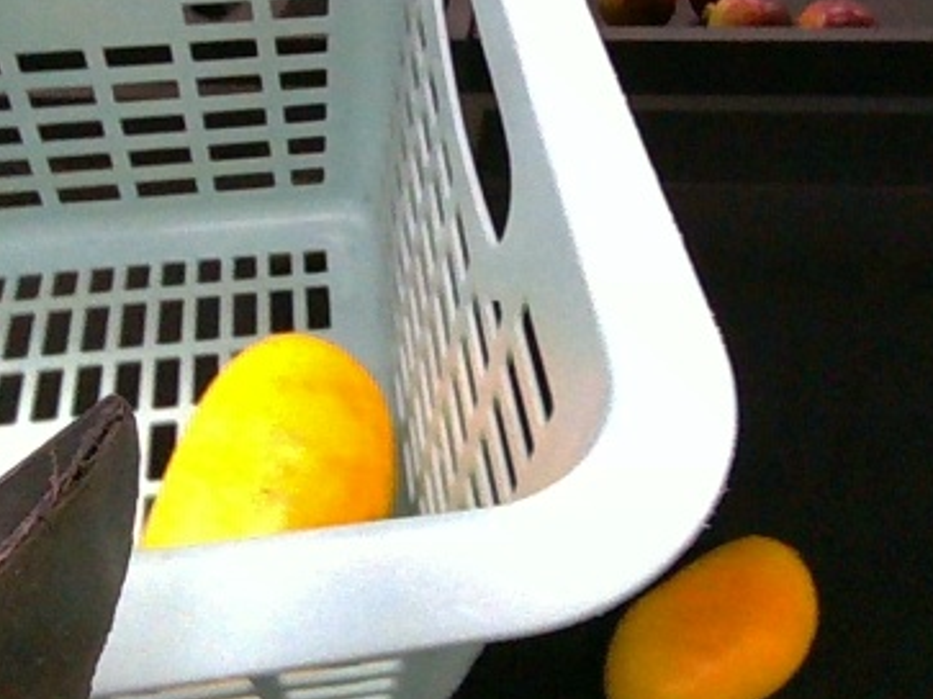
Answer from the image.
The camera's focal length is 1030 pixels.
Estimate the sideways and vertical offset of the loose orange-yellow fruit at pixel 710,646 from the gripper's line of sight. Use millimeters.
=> 83 to the right, then 272 down
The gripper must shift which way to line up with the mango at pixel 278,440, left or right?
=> left
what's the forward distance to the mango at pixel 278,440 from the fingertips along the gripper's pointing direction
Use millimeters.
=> 117
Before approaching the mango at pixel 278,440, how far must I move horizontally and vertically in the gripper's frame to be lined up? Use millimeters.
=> 57 to the left, then 108 down
